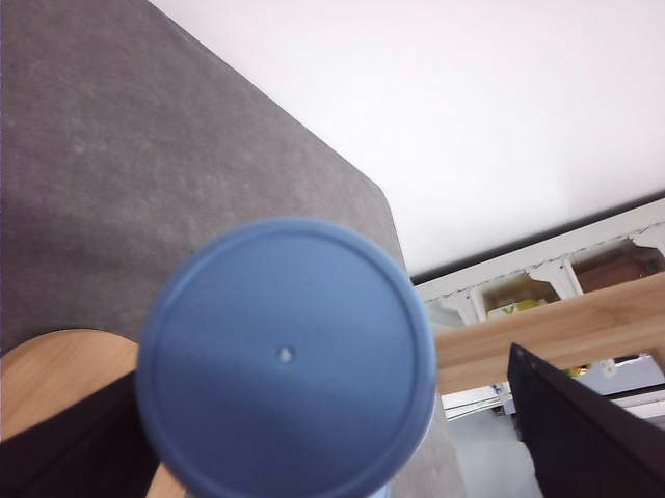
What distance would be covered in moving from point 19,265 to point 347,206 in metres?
0.559

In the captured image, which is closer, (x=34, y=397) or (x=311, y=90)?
(x=34, y=397)

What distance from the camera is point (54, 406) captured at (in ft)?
0.886

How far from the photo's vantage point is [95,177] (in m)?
0.369

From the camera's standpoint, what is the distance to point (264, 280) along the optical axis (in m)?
0.092

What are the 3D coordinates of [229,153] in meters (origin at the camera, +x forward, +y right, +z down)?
(0.546, -0.135, -0.110)

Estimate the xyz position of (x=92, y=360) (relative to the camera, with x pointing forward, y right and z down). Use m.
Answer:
(0.300, -0.160, 0.071)

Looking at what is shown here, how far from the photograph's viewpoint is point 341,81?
2.241ft

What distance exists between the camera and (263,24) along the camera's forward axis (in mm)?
571

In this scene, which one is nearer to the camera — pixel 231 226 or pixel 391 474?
pixel 391 474

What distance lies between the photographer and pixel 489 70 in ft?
2.336

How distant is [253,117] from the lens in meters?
0.625

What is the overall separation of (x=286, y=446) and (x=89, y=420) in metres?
0.036

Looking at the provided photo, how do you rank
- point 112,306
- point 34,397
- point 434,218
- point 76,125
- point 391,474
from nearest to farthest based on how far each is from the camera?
1. point 391,474
2. point 34,397
3. point 112,306
4. point 76,125
5. point 434,218

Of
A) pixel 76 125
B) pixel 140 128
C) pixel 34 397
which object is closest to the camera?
pixel 34 397

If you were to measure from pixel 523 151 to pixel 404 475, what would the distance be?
643 millimetres

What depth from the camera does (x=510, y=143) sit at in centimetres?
91.0

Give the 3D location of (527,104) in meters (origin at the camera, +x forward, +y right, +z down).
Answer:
(0.805, 0.308, -0.245)

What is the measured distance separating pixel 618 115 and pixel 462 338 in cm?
87.7

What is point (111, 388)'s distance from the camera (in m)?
0.101

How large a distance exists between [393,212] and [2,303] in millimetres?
888

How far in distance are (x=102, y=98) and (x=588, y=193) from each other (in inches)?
43.91

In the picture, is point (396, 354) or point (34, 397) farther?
point (34, 397)
